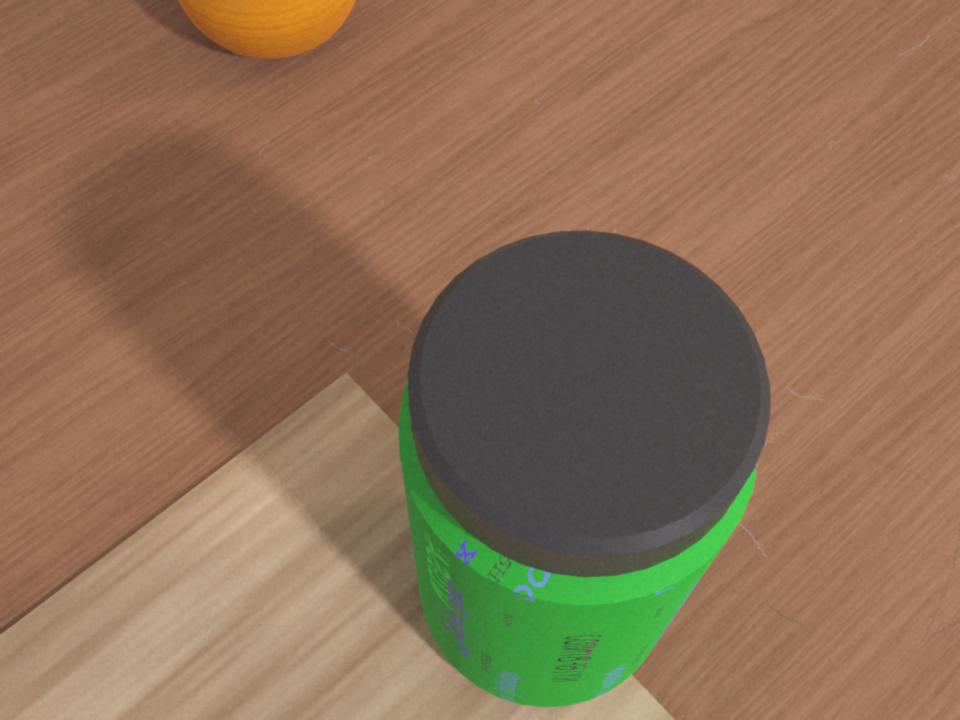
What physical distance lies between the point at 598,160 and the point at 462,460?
0.649ft

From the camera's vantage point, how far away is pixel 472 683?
0.26 meters

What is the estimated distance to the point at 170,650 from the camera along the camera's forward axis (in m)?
0.26

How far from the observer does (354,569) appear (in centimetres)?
27.3

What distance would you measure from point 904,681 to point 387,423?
14.7 centimetres

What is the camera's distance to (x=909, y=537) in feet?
0.92

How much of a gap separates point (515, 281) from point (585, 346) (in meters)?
0.02

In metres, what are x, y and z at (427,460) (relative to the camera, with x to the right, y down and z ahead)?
(-0.008, 0.015, 0.163)

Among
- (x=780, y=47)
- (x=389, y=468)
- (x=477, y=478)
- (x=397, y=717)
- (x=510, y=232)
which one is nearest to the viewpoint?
(x=477, y=478)

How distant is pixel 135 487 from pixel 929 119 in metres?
0.27

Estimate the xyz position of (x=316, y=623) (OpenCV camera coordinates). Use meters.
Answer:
(-0.041, 0.066, 0.266)

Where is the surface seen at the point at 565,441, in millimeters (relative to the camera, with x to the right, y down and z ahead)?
(13, 12, 162)

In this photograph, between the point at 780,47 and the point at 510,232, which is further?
the point at 780,47

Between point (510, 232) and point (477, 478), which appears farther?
point (510, 232)

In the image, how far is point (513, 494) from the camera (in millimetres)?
158

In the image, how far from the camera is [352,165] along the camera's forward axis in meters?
0.34

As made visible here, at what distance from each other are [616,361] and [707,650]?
12.7 centimetres

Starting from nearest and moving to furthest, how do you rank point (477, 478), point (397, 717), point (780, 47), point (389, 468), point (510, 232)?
point (477, 478)
point (397, 717)
point (389, 468)
point (510, 232)
point (780, 47)

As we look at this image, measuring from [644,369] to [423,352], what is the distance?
0.04 metres

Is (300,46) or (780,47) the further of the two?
(780,47)

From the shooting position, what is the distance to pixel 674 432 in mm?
163

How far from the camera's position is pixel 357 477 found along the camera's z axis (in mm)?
285

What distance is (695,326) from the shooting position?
0.17 m
